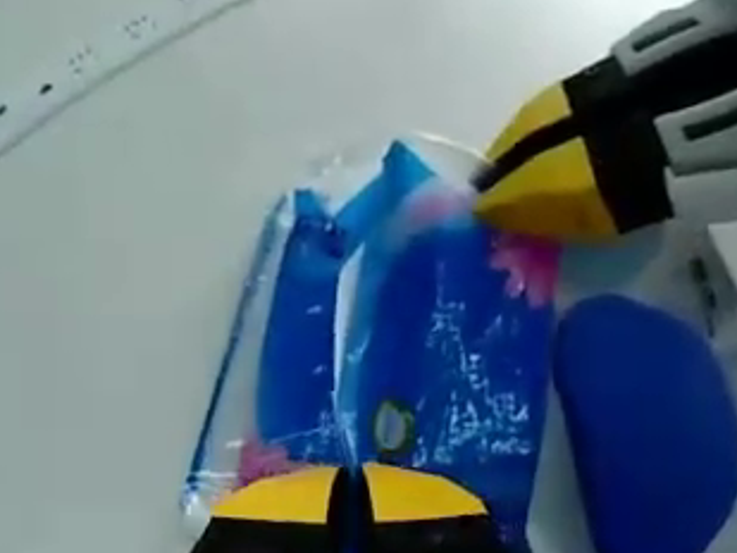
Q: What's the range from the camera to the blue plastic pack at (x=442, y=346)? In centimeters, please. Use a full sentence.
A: The blue plastic pack at (x=442, y=346) is at a depth of 15.5 centimetres.
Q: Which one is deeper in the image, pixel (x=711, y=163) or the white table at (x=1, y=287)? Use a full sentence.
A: Of the two, the white table at (x=1, y=287) and pixel (x=711, y=163), the farther is the white table at (x=1, y=287).
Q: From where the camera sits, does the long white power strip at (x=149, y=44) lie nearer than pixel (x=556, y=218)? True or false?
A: False
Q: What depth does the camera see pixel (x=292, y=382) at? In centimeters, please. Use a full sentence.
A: Pixel (x=292, y=382) lies at roughly 14.8 centimetres from the camera.
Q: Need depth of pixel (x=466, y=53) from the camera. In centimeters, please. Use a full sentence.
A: Along the camera's viewing axis, pixel (x=466, y=53) is 25.3 centimetres out.
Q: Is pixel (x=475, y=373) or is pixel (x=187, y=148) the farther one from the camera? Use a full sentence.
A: Looking at pixel (x=475, y=373) and pixel (x=187, y=148), the one further back is pixel (x=187, y=148).
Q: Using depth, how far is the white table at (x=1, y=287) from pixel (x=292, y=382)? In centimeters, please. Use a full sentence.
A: From the white table at (x=1, y=287) to pixel (x=292, y=382) it is 15.0 centimetres.
